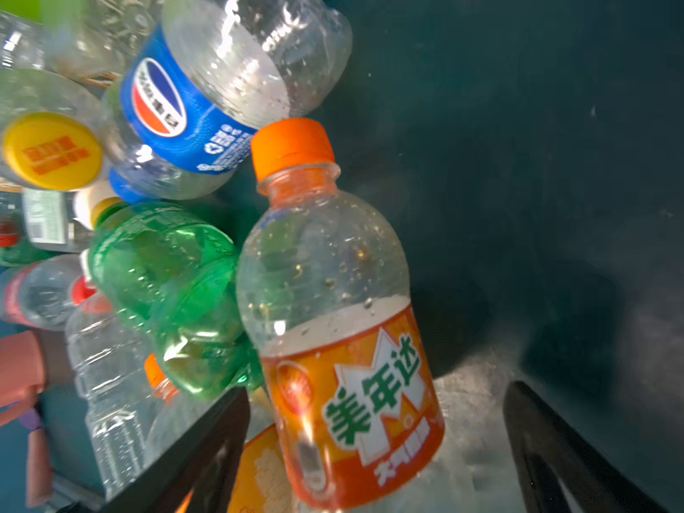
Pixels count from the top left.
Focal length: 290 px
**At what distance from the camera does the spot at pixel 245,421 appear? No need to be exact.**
I'd estimate 10 cm.

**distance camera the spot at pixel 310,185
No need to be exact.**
That's 10 cm.

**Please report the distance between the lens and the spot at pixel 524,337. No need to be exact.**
Somewhere near 10 cm.

